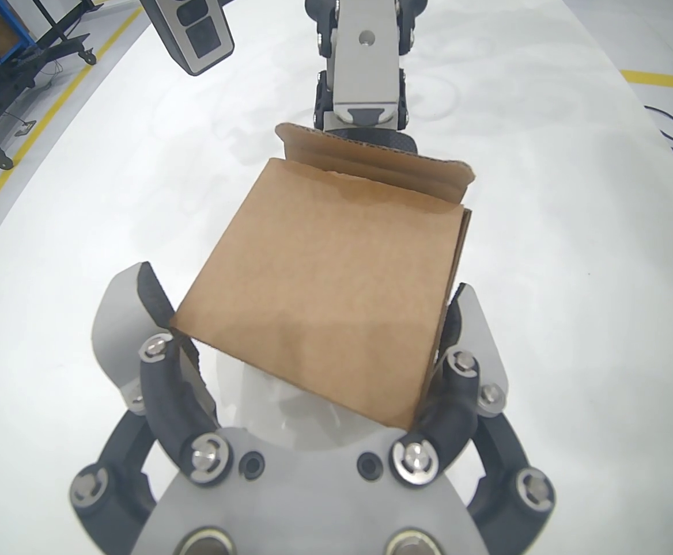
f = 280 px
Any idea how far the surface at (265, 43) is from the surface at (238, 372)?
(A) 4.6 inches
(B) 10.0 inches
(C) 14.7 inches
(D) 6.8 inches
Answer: C
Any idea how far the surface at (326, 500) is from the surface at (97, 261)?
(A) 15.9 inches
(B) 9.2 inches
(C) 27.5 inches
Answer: B
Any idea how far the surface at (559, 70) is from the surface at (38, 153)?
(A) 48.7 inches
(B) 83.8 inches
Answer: B
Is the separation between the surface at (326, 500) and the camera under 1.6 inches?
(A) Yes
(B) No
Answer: B
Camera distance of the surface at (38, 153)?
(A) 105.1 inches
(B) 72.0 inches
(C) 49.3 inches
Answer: C
